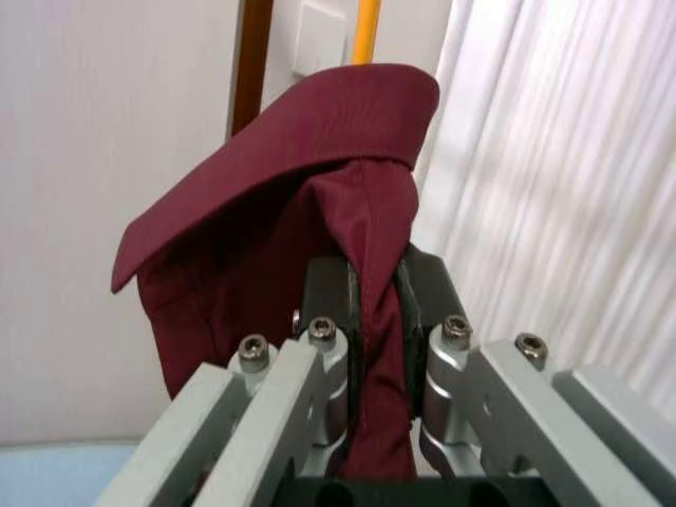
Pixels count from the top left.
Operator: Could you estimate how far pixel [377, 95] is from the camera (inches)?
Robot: 4.9
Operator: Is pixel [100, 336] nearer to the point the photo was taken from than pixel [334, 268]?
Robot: No.
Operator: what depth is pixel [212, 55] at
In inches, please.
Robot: 21.5
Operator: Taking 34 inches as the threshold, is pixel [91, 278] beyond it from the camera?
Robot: No.
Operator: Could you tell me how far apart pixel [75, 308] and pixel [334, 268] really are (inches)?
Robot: 25.4
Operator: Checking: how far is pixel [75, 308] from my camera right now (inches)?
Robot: 22.8
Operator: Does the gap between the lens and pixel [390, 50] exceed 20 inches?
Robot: Yes.
